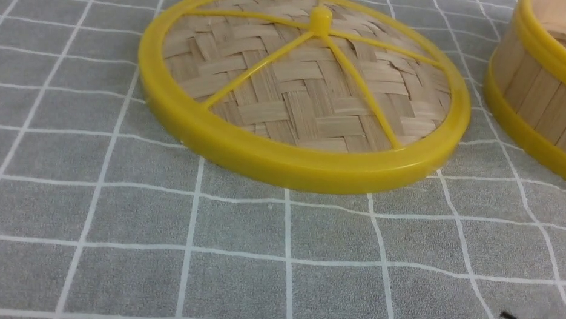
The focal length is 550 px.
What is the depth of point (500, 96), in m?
0.393
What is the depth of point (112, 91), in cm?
33.5
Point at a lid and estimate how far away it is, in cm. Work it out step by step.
Pixel: (301, 70)
Opposite edges: (164, 55), (450, 92)
Size in the image = √((450 - 164)² + (92 - 55)²) = 288 px
Physical size ≈ 18.9 cm
Depth = focal length · physical size / size in the image = 550 · 18.9 / 288 = 36.1 cm
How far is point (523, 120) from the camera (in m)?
0.373
